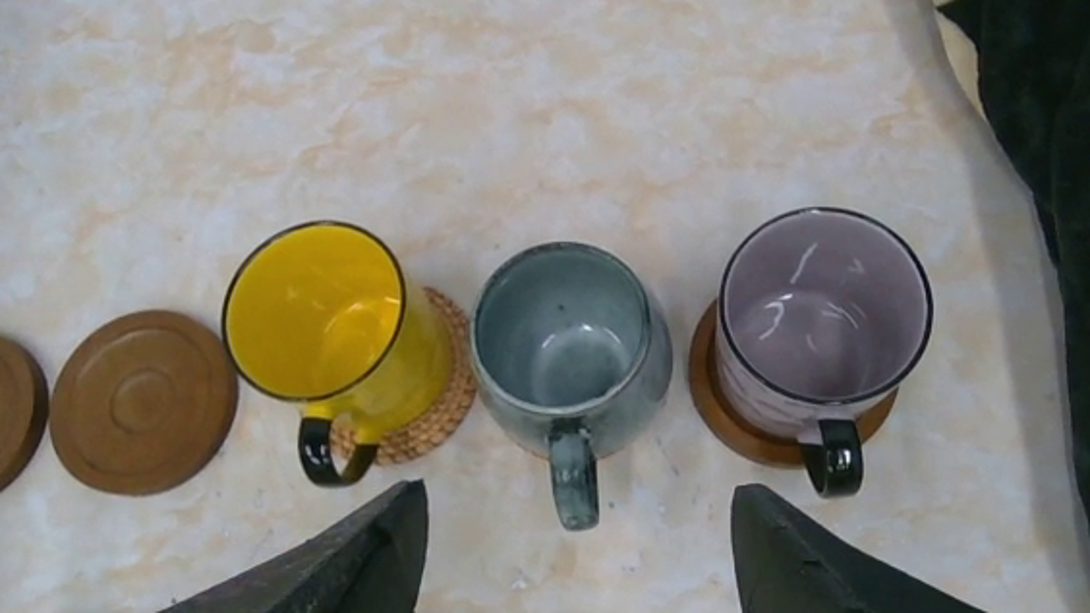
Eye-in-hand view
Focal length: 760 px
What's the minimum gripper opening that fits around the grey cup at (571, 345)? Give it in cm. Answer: Looks like 8.6 cm.
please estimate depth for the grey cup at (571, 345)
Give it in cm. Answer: That's 40.8 cm.
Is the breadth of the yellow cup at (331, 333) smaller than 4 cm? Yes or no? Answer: no
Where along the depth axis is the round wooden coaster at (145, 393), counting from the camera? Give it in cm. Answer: Depth: 43.4 cm.
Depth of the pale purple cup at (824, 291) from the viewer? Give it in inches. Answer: It's roughly 15.0 in from the lens.
